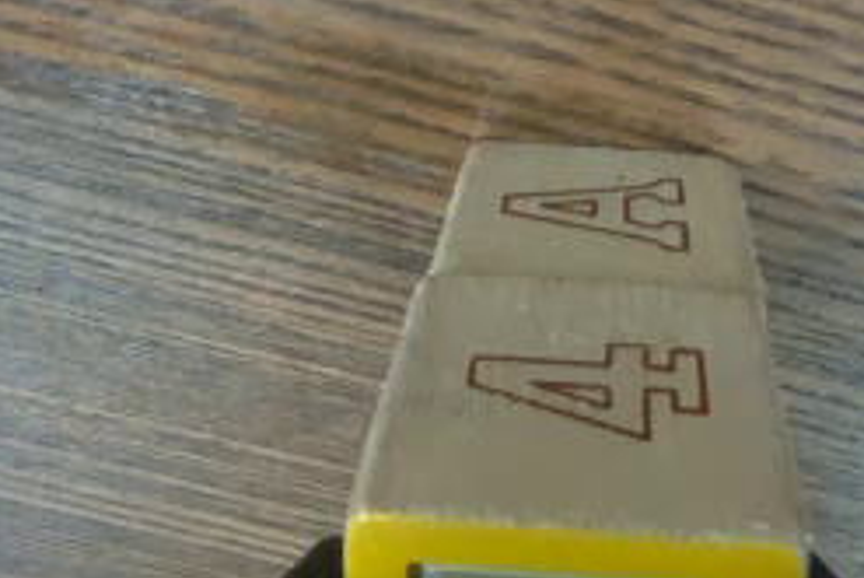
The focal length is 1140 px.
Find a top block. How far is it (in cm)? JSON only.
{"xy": [610, 215], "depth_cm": 11.0}
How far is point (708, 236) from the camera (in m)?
0.107
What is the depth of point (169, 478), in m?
0.150
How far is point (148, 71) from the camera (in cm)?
12.5
